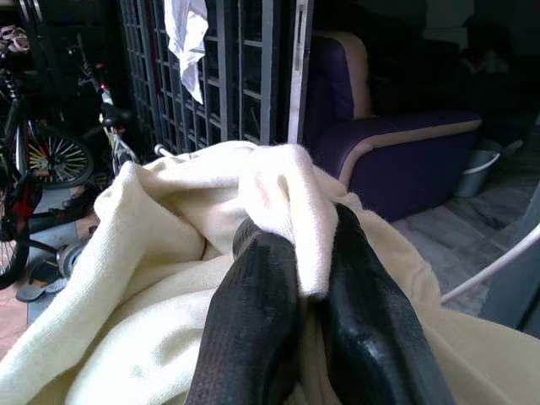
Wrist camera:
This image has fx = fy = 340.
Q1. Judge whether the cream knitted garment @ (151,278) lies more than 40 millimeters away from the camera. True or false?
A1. true

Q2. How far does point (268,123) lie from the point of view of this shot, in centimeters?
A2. 96.8

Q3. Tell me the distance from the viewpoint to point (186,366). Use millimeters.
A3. 71

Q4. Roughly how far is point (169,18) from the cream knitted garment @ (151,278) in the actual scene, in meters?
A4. 1.000

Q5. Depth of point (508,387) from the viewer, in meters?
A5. 0.084

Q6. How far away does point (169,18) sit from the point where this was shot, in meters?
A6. 0.930

